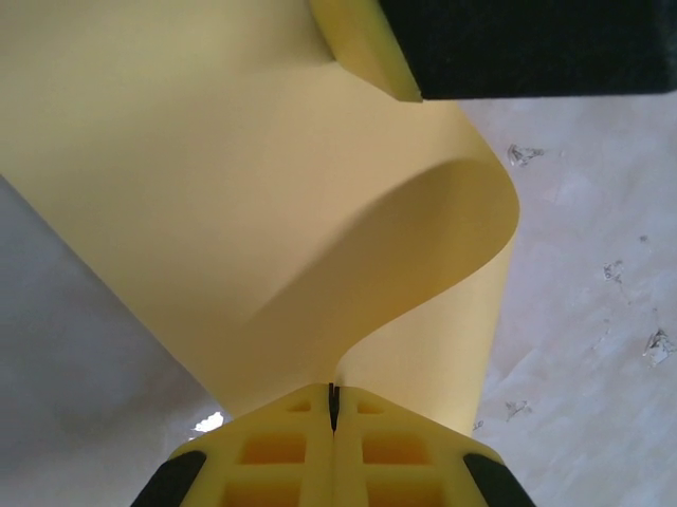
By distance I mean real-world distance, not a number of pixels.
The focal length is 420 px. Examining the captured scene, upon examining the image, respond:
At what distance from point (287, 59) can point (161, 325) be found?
0.068 m

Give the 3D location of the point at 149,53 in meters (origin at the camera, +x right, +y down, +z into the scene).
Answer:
(-0.037, -0.042, 0.084)

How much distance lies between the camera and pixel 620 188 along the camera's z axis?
0.133 metres

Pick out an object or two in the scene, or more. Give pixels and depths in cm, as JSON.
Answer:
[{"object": "sheet", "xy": [243, 201], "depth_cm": 9.7}]

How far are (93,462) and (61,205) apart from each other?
0.062 m

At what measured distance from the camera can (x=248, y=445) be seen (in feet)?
0.227

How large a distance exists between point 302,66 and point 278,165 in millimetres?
23

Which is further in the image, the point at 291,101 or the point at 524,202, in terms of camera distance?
the point at 524,202

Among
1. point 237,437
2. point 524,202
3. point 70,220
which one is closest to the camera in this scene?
point 237,437

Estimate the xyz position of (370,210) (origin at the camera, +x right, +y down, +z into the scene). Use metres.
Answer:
(0.010, -0.012, 0.108)

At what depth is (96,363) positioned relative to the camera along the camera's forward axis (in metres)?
0.096

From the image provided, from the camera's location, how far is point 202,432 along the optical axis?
0.107m

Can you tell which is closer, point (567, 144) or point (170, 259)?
point (170, 259)

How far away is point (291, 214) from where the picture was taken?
101mm

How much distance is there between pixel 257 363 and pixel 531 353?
8.9 centimetres

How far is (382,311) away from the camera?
0.354ft

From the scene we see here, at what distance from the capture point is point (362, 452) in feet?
0.213

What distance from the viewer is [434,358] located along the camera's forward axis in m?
0.105
